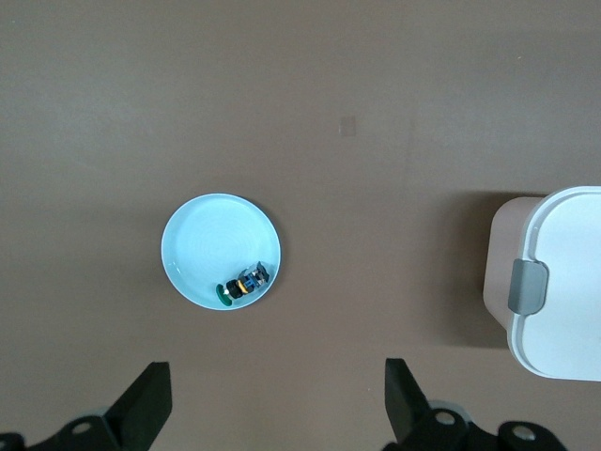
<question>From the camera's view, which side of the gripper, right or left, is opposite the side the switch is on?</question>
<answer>right</answer>
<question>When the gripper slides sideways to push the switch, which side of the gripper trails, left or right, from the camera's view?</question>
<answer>right</answer>
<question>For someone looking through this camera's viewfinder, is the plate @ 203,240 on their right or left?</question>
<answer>left</answer>
